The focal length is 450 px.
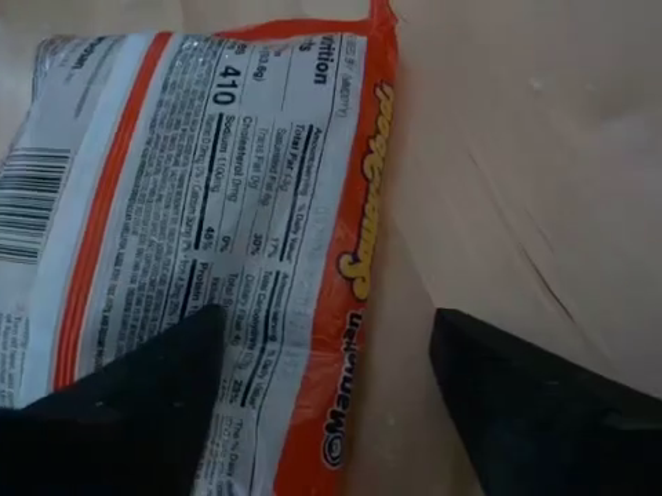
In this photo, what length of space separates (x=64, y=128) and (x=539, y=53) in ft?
0.416

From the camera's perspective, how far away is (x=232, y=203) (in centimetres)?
10.4

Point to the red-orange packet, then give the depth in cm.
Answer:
[195, 207], 10.4 cm

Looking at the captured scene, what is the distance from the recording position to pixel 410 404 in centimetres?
10.1

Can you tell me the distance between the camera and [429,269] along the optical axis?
110 mm

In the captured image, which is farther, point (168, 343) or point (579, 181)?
point (579, 181)

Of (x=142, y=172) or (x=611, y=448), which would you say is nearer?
(x=611, y=448)

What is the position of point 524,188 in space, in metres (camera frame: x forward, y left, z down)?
(0.111, -0.046, -0.014)

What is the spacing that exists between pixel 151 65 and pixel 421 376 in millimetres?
104

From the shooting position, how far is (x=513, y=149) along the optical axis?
0.115 m

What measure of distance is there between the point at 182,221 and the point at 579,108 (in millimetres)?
100

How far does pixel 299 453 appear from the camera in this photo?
9.8 centimetres

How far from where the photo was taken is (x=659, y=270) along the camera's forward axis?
0.097 m

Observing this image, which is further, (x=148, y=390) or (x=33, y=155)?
(x=33, y=155)

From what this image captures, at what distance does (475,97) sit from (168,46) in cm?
8.3

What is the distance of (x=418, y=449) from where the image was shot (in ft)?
0.320

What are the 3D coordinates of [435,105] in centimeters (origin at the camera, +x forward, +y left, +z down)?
(12.5, -2.8, -3.9)

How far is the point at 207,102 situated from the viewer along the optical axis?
11.0 cm
